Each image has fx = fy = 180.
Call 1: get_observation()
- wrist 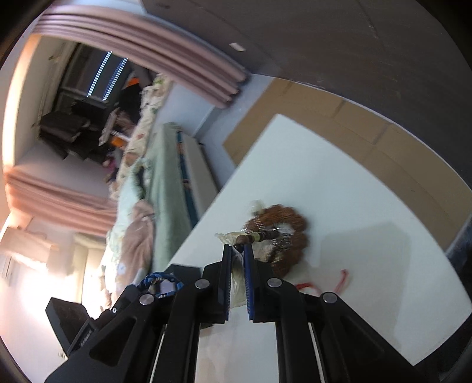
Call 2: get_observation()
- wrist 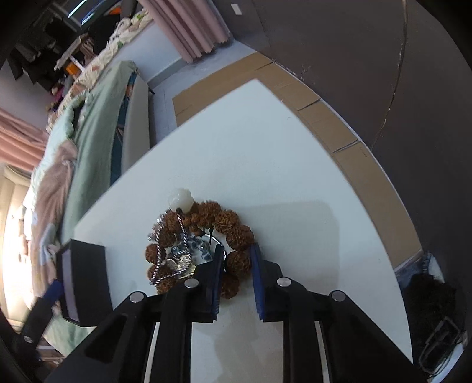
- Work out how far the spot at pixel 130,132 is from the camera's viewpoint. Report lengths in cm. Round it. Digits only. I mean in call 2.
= 67
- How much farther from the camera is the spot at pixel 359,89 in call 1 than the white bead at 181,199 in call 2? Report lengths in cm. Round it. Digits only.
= 35
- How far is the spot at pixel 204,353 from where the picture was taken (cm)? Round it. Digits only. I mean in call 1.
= 23
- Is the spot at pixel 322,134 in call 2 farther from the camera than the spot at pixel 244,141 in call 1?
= no
